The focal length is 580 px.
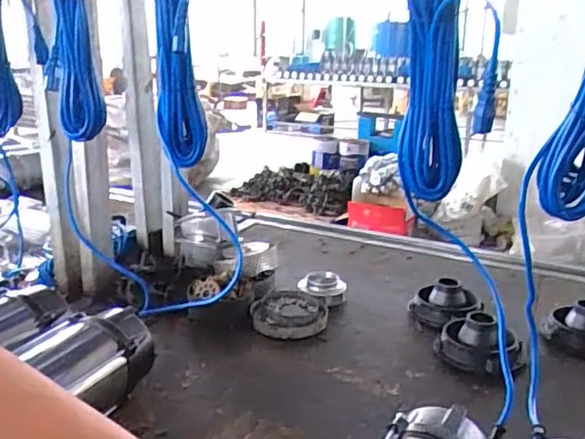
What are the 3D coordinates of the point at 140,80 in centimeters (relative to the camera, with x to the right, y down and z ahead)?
(-34.3, -31.5, 131.7)

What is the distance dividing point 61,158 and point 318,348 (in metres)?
0.59

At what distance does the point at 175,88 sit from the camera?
86.8cm

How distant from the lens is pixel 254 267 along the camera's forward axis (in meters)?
1.16

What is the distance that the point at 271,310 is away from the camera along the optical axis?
1105mm

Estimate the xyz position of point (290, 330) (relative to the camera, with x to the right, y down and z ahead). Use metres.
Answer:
(-0.004, 0.198, 1.036)

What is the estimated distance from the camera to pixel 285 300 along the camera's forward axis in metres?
1.13

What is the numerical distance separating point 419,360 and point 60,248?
0.73 meters

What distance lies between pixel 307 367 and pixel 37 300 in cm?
44.1

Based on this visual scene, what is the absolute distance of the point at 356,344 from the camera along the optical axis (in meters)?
1.01

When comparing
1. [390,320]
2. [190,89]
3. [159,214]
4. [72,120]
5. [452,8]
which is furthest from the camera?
[159,214]

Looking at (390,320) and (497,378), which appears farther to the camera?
(390,320)

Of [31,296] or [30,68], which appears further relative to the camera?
[30,68]

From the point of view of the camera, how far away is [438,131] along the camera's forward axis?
75.8cm

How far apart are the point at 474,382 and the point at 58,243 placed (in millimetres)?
832

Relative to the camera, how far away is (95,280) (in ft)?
3.76

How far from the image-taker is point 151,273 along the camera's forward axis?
118.3 cm

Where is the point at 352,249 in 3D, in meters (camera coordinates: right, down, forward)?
(0.154, 0.078, 1.491)

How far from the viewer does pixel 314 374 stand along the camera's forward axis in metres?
0.93

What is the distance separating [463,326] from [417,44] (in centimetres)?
48.6

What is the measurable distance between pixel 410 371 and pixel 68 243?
692 millimetres

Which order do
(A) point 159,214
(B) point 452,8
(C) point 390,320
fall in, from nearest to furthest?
1. (B) point 452,8
2. (C) point 390,320
3. (A) point 159,214

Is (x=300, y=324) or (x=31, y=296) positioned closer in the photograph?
(x=31, y=296)
